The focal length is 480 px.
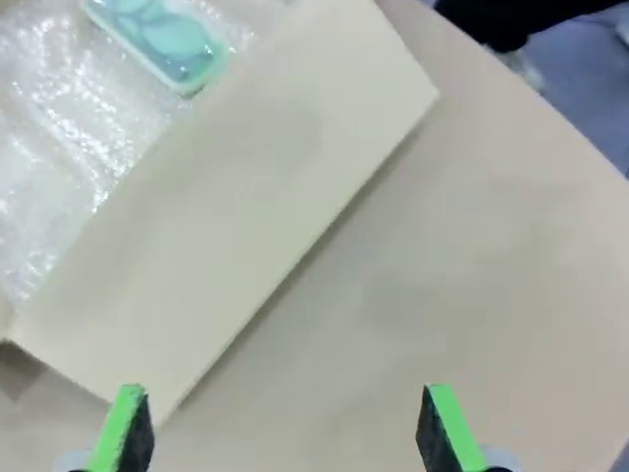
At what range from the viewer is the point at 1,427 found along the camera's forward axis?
0.338 metres

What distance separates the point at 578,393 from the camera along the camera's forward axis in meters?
0.375

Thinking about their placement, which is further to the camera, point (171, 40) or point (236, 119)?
point (171, 40)

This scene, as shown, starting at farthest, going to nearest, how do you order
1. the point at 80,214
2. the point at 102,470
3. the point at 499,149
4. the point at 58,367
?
the point at 499,149 > the point at 80,214 > the point at 58,367 > the point at 102,470

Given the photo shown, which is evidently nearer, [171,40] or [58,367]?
[58,367]

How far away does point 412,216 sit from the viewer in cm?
38.6

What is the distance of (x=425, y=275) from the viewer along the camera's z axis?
14.95 inches

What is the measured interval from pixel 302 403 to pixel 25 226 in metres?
0.274

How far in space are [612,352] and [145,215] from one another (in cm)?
41.7

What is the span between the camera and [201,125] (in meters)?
0.291

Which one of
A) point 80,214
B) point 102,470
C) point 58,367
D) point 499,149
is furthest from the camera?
point 499,149

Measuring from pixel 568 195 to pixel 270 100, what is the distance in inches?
11.15

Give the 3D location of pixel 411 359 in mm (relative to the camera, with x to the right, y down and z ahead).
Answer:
(78, 99, 369)

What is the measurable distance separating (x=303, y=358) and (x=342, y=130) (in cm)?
17.5

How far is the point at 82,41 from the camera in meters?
0.376

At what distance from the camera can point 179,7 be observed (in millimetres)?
375

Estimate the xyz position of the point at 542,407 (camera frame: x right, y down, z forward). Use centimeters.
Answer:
(20.2, 14.8, 37.1)

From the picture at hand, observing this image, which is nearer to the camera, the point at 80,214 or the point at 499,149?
the point at 80,214

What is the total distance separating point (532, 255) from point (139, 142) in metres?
0.346

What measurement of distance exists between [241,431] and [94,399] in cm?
12.5

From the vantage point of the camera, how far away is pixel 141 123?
0.372 m

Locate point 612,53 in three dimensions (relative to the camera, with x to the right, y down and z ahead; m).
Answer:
(1.107, -0.706, 1.466)

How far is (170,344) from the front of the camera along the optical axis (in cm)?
31.1
